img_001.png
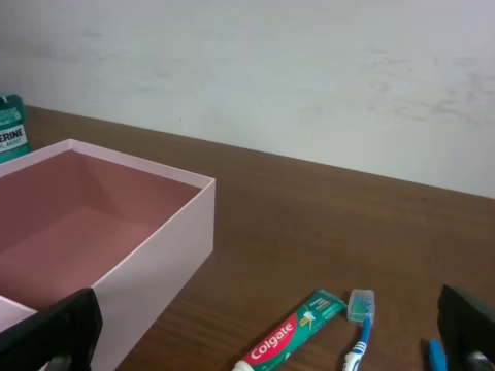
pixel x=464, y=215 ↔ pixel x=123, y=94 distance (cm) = 67
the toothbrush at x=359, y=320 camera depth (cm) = 30
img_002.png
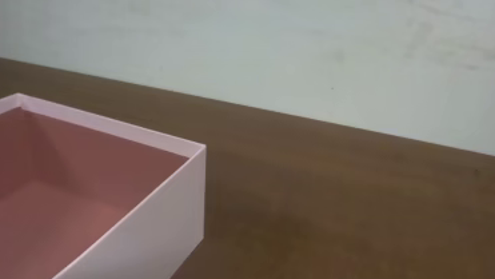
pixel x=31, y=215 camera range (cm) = 39
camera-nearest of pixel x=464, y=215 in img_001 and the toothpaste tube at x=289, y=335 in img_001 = toothpaste tube at x=289, y=335 in img_001
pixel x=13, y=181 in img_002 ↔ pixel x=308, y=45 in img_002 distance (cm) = 39
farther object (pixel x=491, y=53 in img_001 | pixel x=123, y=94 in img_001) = pixel x=123, y=94 in img_001
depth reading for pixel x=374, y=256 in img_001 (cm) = 40
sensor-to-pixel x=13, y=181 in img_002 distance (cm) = 42
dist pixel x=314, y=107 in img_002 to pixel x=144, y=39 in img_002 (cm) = 28
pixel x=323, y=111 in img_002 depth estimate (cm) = 63
